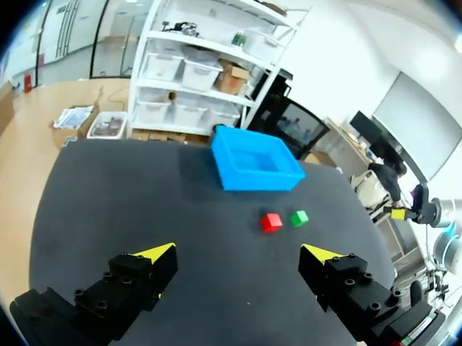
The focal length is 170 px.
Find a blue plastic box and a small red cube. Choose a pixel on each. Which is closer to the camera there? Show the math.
Blue plastic box: pixel (255, 162), depth ≈ 51.1 cm
Small red cube: pixel (271, 222), depth ≈ 34.4 cm
Compare the depths: 34.4 < 51.1
Closer to the camera: small red cube
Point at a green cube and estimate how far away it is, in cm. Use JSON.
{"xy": [299, 218], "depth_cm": 39.3}
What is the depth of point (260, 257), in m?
0.310
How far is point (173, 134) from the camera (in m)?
1.502
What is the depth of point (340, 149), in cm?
290.4
